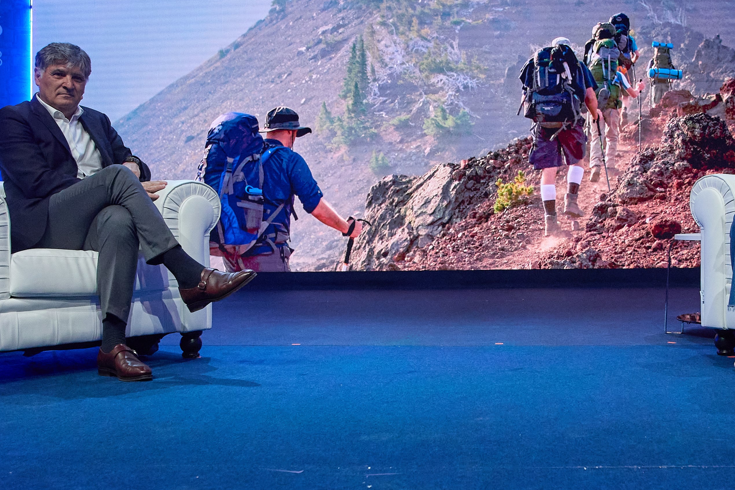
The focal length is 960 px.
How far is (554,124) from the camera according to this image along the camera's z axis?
259 inches

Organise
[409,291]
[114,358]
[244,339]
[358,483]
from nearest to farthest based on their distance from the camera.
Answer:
[358,483] < [114,358] < [244,339] < [409,291]

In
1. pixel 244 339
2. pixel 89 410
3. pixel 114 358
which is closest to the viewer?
pixel 89 410

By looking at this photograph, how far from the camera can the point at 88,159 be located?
348 centimetres

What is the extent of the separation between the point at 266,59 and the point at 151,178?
1.38 m

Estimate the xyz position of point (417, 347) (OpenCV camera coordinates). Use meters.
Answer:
(0.19, 0.39, 3.64)

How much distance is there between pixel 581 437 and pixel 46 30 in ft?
20.3

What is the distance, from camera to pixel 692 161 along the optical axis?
659 centimetres

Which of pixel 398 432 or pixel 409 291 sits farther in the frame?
pixel 409 291

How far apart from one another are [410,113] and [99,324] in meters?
3.95

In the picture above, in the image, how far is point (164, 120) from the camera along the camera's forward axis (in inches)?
285

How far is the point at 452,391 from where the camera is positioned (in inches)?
106

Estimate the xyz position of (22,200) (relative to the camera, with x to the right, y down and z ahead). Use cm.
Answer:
(-110, -14, 322)

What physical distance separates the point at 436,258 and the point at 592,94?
1.59m

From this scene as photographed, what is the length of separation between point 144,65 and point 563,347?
15.5 feet

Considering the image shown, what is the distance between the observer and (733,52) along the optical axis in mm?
6552

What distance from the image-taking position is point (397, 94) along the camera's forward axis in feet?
22.8

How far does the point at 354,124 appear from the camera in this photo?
22.9 ft

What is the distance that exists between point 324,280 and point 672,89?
282cm

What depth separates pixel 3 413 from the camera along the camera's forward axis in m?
2.56

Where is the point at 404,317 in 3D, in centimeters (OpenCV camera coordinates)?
(19, 36, 478)

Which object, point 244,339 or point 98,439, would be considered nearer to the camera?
point 98,439

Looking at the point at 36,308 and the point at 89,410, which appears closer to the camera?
the point at 89,410
